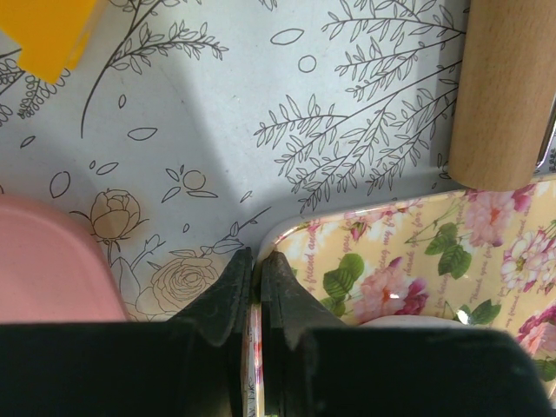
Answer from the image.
Query: From which side should air be blown at the yellow floral tray at pixel column 472, row 256 to move it toward the photo's middle, left or right?
Result: right
Query: Which direction of camera yaw, right or left, would take the yellow floral tray at pixel column 472, row 256 farther from the middle of the image?
Result: left
Query: If a left-to-right scan line sweeps across the photo, does it pass the gripper after or before the wooden rolling pin at pixel column 520, row 30?
Result: before
